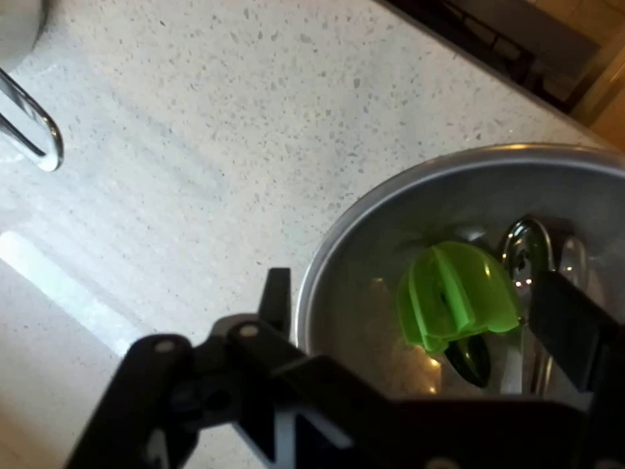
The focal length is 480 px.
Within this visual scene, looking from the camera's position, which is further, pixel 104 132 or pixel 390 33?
pixel 104 132

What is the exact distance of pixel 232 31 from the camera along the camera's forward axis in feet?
0.89

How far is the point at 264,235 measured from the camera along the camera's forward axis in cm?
31.2

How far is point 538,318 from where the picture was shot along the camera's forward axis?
154 millimetres

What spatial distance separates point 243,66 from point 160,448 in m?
0.23

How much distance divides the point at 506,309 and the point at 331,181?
118mm

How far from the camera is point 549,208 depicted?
0.22 m

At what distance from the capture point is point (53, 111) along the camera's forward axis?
351 millimetres

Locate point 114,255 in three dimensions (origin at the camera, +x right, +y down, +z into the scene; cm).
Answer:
(-15.6, 1.7, 37.8)

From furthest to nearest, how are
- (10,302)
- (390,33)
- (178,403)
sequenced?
1. (10,302)
2. (390,33)
3. (178,403)

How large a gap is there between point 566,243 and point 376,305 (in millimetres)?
98

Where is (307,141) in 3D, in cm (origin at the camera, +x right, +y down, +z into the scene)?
(-0.3, -5.3, 27.5)

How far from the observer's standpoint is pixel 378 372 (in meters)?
0.26

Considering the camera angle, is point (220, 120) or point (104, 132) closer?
point (220, 120)

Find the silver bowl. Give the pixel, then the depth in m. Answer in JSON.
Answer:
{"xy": [318, 274], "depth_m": 0.216}

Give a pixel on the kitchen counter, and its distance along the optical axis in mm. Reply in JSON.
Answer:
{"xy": [194, 143], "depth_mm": 308}

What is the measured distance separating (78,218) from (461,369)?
30.5 centimetres

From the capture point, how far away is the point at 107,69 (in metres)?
0.32

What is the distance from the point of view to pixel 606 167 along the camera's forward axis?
153 mm
